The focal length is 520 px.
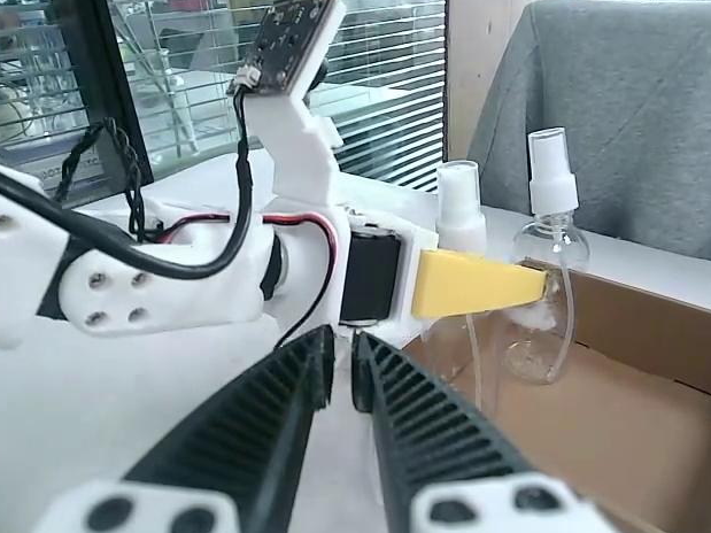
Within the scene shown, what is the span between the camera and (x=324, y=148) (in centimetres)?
17.1

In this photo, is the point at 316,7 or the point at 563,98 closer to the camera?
the point at 316,7

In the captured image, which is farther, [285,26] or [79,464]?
[79,464]

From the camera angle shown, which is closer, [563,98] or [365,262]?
[365,262]

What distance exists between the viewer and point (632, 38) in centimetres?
46.3

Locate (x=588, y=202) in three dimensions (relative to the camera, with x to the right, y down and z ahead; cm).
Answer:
(25.7, -7.0, 56.7)

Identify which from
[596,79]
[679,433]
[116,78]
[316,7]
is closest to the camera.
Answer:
[316,7]

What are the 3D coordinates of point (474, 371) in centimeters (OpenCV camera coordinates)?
(7.9, 6.9, 34.0)

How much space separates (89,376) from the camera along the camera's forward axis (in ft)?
1.229

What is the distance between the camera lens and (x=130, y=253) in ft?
0.415

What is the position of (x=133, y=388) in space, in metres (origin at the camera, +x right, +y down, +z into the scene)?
(-0.152, 0.084, 0.362)

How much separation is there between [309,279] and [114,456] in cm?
21.4

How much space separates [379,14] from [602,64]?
0.875 metres

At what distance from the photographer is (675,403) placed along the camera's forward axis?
0.307 meters

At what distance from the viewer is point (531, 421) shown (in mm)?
298

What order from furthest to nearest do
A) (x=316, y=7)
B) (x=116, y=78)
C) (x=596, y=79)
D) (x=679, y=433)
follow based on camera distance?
1. (x=116, y=78)
2. (x=596, y=79)
3. (x=679, y=433)
4. (x=316, y=7)

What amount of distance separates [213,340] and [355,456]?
0.546ft

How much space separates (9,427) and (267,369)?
1.006 ft

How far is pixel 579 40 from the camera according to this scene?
0.500 metres

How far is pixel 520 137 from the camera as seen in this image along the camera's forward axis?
606 mm

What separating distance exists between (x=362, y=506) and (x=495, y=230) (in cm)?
36.7

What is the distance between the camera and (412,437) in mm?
94

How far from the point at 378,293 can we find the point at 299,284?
0.029m
